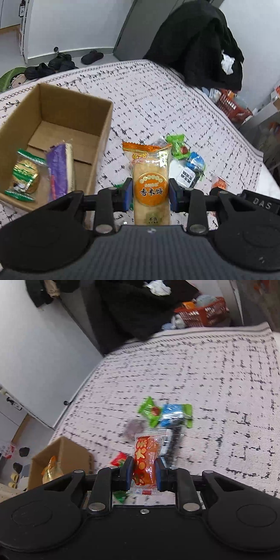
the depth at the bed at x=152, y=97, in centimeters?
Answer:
Around 46.9 centimetres.
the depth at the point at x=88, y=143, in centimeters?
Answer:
Around 30.2 centimetres.
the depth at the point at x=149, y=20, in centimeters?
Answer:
Around 110.3 centimetres.
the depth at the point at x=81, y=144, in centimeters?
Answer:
Around 29.7 centimetres.
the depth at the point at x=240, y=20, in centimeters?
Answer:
Around 64.3 centimetres.
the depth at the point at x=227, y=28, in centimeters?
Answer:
Around 53.9 centimetres.
